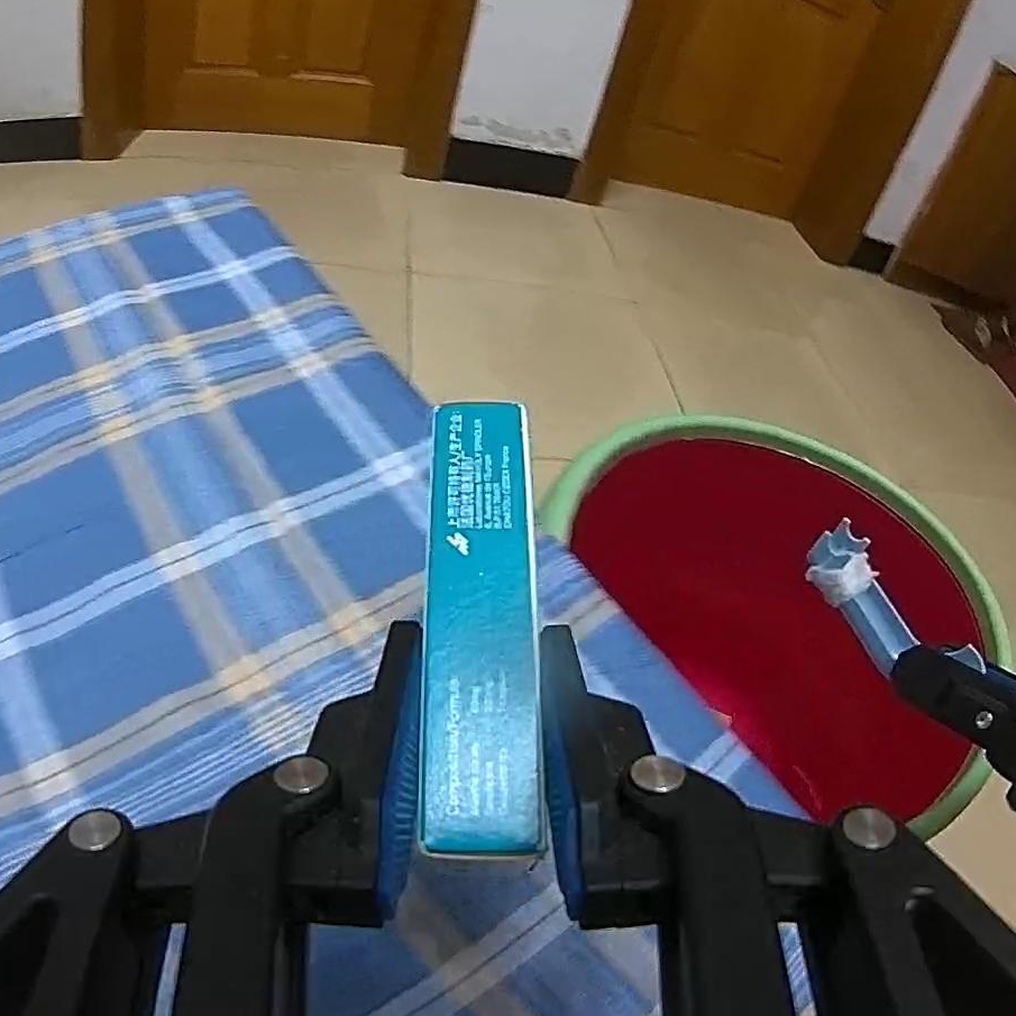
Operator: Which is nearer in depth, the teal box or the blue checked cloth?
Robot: The teal box.
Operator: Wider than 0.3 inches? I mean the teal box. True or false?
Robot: True.
